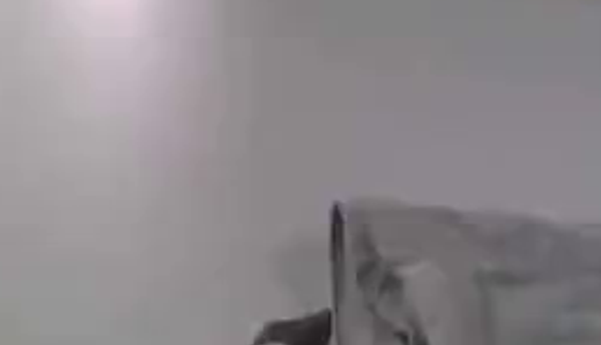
I need the actual distance from point 36,327 to point 362,306, not the on-screen one.
a) 0.184 meters b) 0.052 meters c) 0.028 meters d) 0.098 meters
d)
What's the range from the camera to point 453,318?
a) 0.062 meters b) 0.155 meters c) 0.098 meters d) 0.245 meters
d)
how far between point 453,318 and point 522,124
a) 0.322 meters b) 0.177 meters
b)
Please report the distance between the lens and point 522,124.
a) 0.392 meters b) 0.829 meters c) 3.706 meters d) 1.753 meters
a)
Tell me the distance from the viewpoint to point 61,169.
a) 0.322 meters b) 0.543 meters
a)
Could you estimate how far point 380,15 is from the camera?
a) 1.692 meters b) 0.515 meters c) 0.766 meters d) 1.138 meters
b)
Please report the distance between the lens and point 362,306.
a) 0.086 meters b) 0.050 meters c) 0.148 meters d) 0.255 meters
d)
Does the camera see point 36,327 from a shorter distance than point 369,26?
a) Yes b) No
a)
